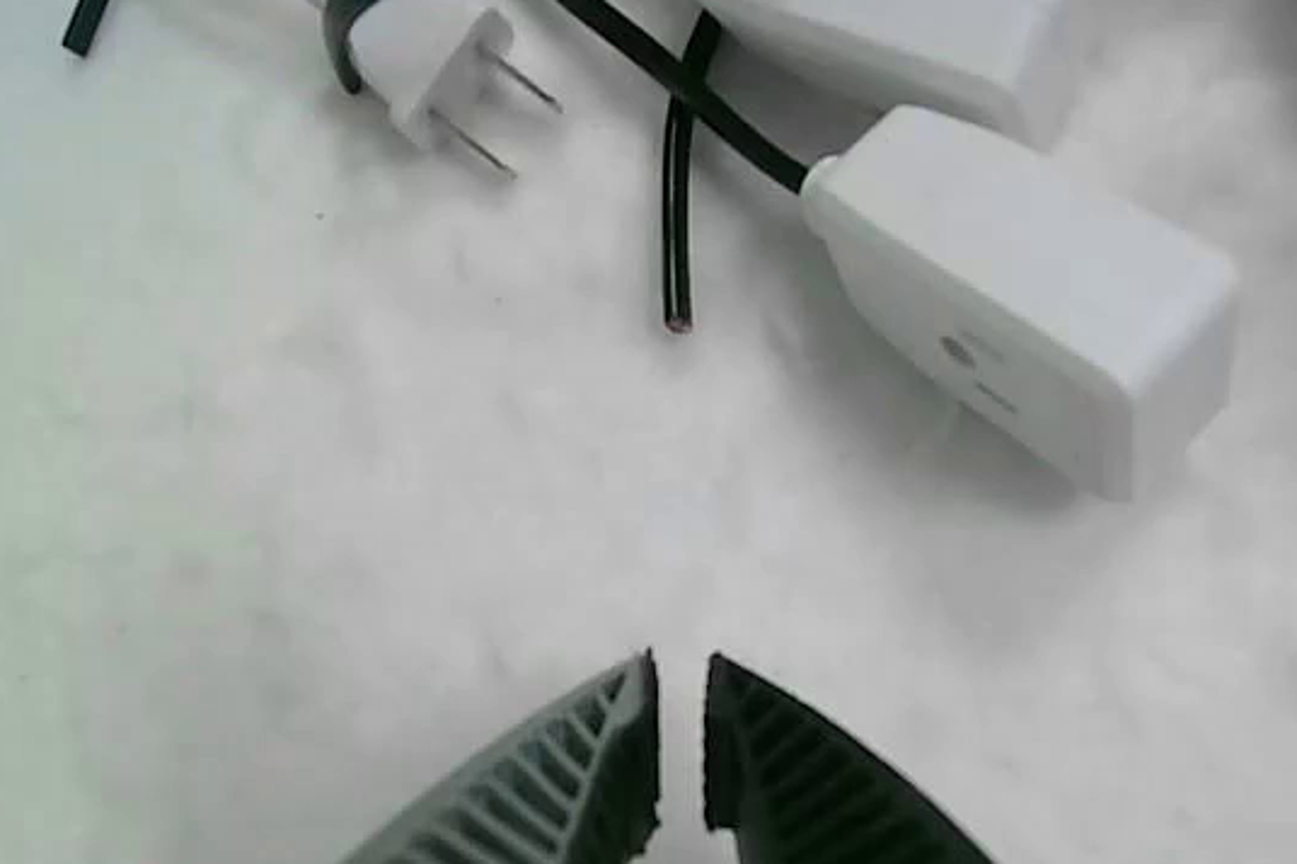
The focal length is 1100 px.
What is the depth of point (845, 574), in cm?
13.8
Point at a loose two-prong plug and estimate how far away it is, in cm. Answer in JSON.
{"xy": [444, 81], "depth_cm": 16.5}
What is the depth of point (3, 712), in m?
0.163
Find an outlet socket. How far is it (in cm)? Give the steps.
Position in the image: (1024, 298)
Opposite edges: (831, 157), (1213, 414)
Span in the image = √((1213 - 831)² + (414 - 157)²) = 460 px
True span ≈ 5.3 cm
Distance from the camera = focal length × true span / span in the image = 1100 × 5.3 / 460 = 12.7 cm
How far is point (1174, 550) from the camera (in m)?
0.129
